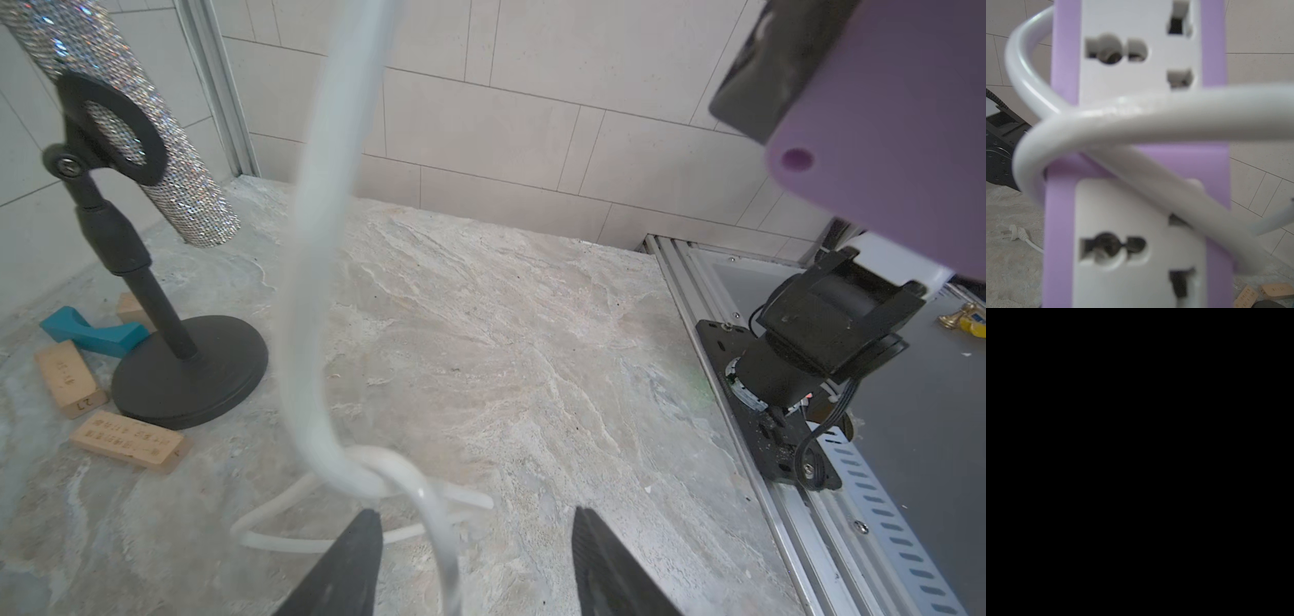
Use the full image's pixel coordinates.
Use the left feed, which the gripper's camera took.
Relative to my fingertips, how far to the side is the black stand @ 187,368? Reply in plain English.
For the fingers to line up with the black stand @ 187,368, the hand should shift 25.2 cm to the left.

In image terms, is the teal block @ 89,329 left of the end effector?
Yep.

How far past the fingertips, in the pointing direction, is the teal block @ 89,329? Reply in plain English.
Looking down the gripper's axis, the fingertips are behind the teal block @ 89,329 by 20.4 cm.

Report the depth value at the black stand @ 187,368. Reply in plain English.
From where the picture was taken, the black stand @ 187,368 is about 29.8 cm away.

